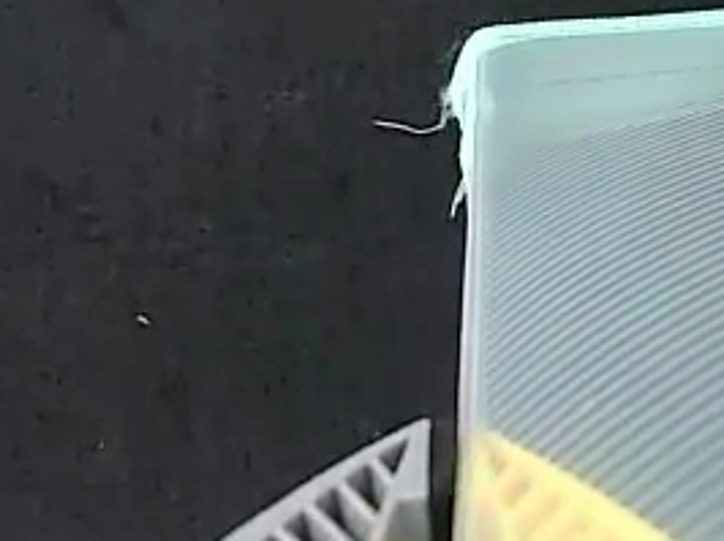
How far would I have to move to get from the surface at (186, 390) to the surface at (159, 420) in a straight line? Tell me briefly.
Measured in 3D, the distance from the surface at (186, 390) to the surface at (159, 420) is 8 millimeters.

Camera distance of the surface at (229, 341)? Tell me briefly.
In camera coordinates, the surface at (229, 341) has a depth of 259 millimeters.

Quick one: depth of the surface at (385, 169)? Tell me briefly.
The surface at (385, 169) lies at roughly 256 millimeters from the camera.

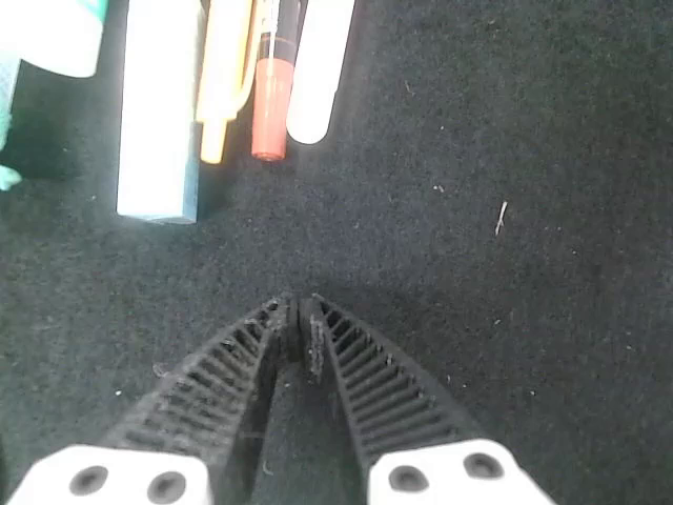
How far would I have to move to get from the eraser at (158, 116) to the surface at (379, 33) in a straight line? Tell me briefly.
Measured in 3D, the distance from the eraser at (158, 116) to the surface at (379, 33) is 67 millimeters.

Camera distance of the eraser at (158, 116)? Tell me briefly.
In camera coordinates, the eraser at (158, 116) has a depth of 122 millimeters.

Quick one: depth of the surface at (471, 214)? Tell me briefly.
The surface at (471, 214) lies at roughly 137 millimeters from the camera.

